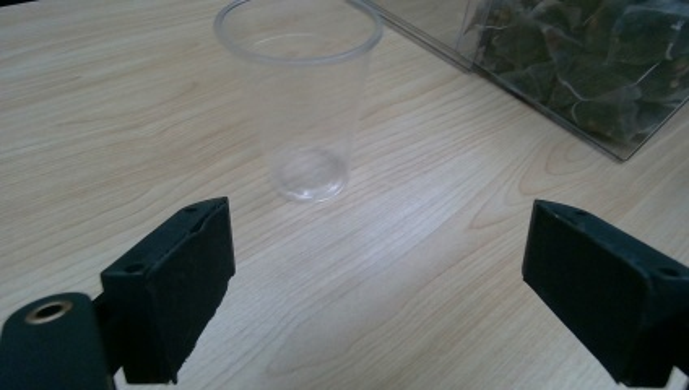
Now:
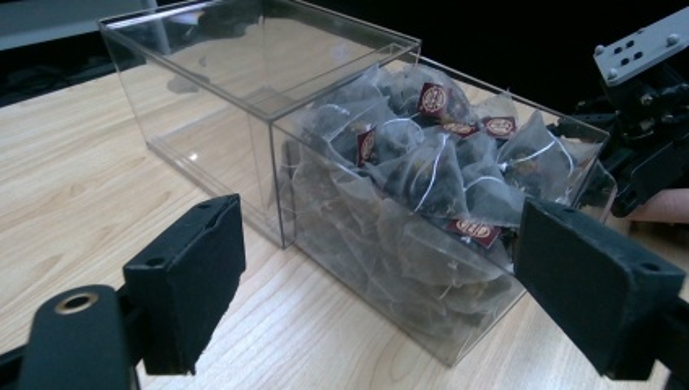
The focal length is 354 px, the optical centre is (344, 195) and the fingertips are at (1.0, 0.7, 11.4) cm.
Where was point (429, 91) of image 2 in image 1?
out of view
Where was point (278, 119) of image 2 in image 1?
out of view
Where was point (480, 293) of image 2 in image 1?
[686, 70]
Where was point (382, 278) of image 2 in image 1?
[576, 77]
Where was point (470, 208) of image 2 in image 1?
out of view
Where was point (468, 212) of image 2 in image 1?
out of view
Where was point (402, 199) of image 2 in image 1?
out of view
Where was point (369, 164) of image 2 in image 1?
out of view
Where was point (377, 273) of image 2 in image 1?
[571, 73]
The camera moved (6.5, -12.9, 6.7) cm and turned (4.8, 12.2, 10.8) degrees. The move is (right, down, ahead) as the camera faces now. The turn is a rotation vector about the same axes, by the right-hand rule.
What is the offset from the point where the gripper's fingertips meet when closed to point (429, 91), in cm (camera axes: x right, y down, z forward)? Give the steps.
In image 1: out of view, so can't triangulate
Depth by eye ≈ 22.9 cm
Right of the camera = (x - centre x) × depth / focal length = (429 - 344) × 22.9 / 354 = 5.5 cm
Down from the camera = (y - centre y) × depth / focal length = (91 - 195) × 22.9 / 354 = -6.7 cm
From the fingertips = (right, down, depth) - fingertips = (5.5, -6.7, 22.9) - (1.0, 0.7, 11.4) = (4.5, -7.4, 11.5) cm
Would the fingertips close on that exact spot? no
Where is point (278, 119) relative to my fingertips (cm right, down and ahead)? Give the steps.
In image 1: out of view, so can't triangulate
Depth by eye ≈ 18.5 cm
Right of the camera = (x - centre x) × depth / focal length = (278 - 344) × 18.5 / 354 = -3.4 cm
Down from the camera = (y - centre y) × depth / focal length = (119 - 195) × 18.5 / 354 = -4.0 cm
From the fingertips = (right, down, depth) - fingertips = (-3.4, -4.0, 18.5) - (1.0, 0.7, 11.4) = (-4.4, -4.7, 7.1) cm
Would the fingertips close on that exact spot? no
